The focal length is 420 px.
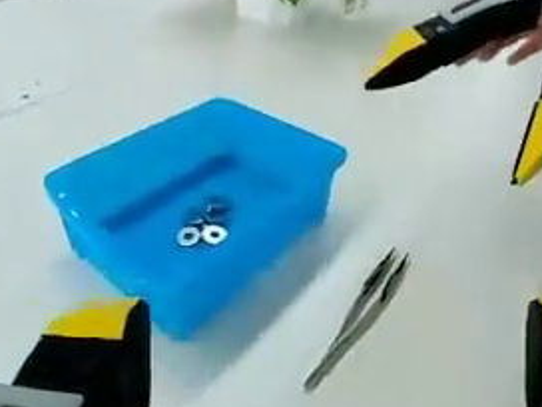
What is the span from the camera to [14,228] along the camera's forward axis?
10.42 inches

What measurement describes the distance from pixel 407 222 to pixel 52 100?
385 millimetres

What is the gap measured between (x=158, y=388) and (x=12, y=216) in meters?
0.173

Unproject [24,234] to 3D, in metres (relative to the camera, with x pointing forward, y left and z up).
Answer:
(0.261, 0.174, -0.030)

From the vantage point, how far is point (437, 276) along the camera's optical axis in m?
0.263

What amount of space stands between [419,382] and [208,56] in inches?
19.30

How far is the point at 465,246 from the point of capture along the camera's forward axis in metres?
0.285

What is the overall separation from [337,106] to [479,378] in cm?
33.6

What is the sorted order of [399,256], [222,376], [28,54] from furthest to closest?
[28,54], [399,256], [222,376]

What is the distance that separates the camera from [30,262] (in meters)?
0.244

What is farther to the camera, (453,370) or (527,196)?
(527,196)

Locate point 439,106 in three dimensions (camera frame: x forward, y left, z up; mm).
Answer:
(481, -208, 116)

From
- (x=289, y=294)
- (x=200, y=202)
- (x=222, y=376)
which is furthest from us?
(x=200, y=202)

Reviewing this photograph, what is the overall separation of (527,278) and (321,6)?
80.5cm

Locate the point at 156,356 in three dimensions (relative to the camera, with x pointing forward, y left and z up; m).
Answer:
(0.209, 0.062, -0.083)

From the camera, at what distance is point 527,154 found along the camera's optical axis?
19.8cm

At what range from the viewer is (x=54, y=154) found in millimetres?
340

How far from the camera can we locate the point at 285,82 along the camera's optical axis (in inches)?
19.63

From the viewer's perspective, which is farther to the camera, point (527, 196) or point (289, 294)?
point (527, 196)

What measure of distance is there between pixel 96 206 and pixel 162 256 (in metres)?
0.057

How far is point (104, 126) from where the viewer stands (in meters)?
0.384

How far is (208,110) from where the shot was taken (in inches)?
12.76
